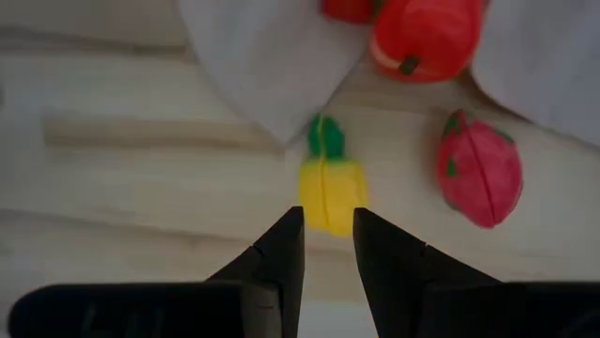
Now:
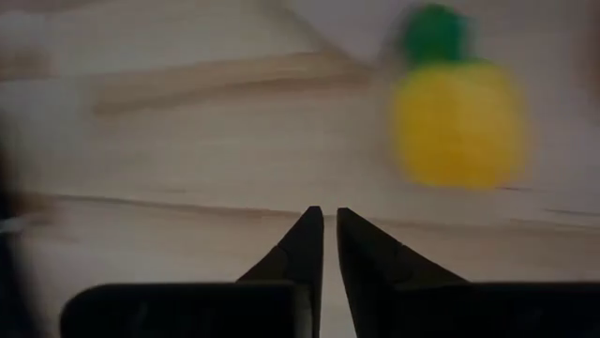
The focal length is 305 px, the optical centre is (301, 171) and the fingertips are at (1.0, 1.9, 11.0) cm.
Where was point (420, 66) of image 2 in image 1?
[315, 158]
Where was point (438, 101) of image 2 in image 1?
[322, 184]
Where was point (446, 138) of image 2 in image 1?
[325, 206]
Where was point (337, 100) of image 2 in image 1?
[261, 165]
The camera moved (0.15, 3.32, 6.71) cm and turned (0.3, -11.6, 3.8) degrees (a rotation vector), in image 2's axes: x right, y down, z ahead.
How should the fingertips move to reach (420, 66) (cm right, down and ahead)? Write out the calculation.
In image 1: (315, 158)
Lens distortion: small
With the camera's turn undone = (315, 158) rotated by (-0.3, 11.6, -3.8) degrees = (377, 156)
Shift in y = 156 - 66 = 90 px
Pixels from centre = 156 - 171 = -15 px
Depth = (focal length * move down - pixels from centre * move ahead) / shift = (305 * 3.32 - (-15) * 6.71) / 90 = (1012.6 - (-100.65)) / 90 = 1113.25 / 90 = 12.4 cm
Right of the camera = (x - centre x) * depth / focal length = (420 - 301) * 12.4 / 305 = 4.8 cm
Down from the camera = (y - centre y) * depth / focal length = (66 - 171) * 12.4 / 305 = -4.3 cm
From the fingertips = (right, down, depth) - fingertips = (4.8, -4.3, 12.4) - (1.0, 1.9, 11.0) = (3.8, -6.2, 1.4) cm
Would the fingertips close on that exact spot? no
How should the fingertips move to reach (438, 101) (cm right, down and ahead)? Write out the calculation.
In image 1: (322, 184)
Lens distortion: small
With the camera's turn undone = (322, 184) rotated by (-0.3, 11.6, -3.8) degrees = (387, 183)
Shift in y = 183 - 101 = 82 px
Pixels from centre = 183 - 171 = 12 px
Depth = (focal length * move down - pixels from centre * move ahead) / shift = (305 * 3.32 - 12 * 6.71) / 82 = (1012.6 - 80.52) / 82 = 932.08 / 82 = 11.4 cm
Right of the camera = (x - centre x) * depth / focal length = (438 - 301) * 11.4 / 305 = 5.1 cm
Down from the camera = (y - centre y) * depth / focal length = (101 - 171) * 11.4 / 305 = -2.6 cm
From the fingertips = (right, down, depth) - fingertips = (5.1, -2.6, 11.4) - (1.0, 1.9, 11.0) = (4.1, -4.5, 0.4) cm
Would the fingertips close on that exact spot? no
